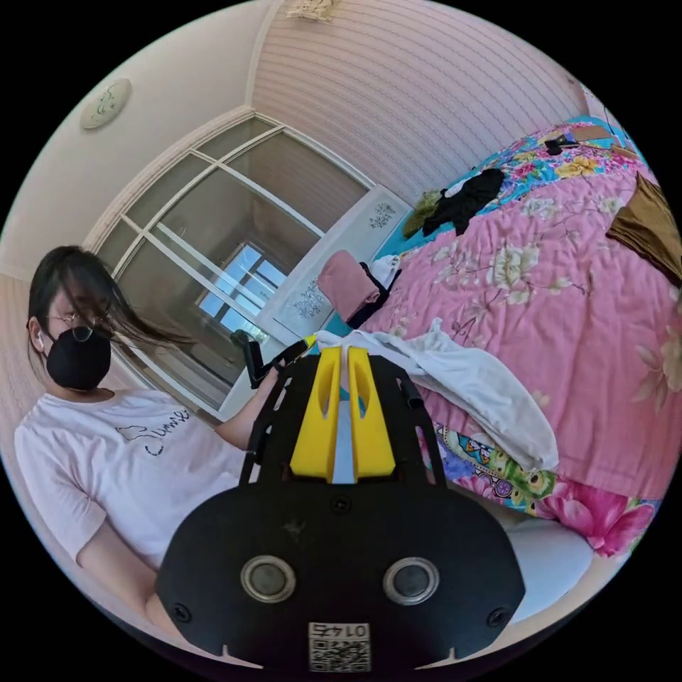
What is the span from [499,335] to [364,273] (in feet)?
2.59

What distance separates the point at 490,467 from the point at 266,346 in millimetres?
1839

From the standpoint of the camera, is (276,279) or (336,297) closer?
(336,297)

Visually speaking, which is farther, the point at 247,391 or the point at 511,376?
the point at 247,391

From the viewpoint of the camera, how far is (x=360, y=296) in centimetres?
100.5

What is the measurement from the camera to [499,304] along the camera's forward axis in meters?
0.41

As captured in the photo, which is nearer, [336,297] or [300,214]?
[336,297]

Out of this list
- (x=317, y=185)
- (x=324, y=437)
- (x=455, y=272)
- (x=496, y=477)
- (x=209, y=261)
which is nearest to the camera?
(x=324, y=437)

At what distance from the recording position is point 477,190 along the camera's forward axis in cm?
75.9

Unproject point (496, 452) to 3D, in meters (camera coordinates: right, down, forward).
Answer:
(0.274, 0.185, 0.261)

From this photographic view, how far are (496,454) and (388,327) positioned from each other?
0.64 metres

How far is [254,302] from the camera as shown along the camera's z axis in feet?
5.72

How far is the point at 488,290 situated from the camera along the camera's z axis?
47.5 centimetres

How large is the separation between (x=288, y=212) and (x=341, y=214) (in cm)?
59.8

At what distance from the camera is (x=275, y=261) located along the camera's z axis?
1.86m

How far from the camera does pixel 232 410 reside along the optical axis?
1.73m

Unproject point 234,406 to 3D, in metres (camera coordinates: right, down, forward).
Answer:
(-1.051, 0.566, 1.740)

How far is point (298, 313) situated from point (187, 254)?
4.272 feet

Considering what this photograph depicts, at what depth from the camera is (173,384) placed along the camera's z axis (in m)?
1.46

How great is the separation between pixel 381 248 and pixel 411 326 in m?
1.55

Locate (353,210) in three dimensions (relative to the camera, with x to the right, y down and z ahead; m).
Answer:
(0.123, -1.493, 1.870)

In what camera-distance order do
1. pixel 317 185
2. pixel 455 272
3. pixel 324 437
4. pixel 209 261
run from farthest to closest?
1. pixel 317 185
2. pixel 209 261
3. pixel 455 272
4. pixel 324 437

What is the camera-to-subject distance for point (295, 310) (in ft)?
5.60
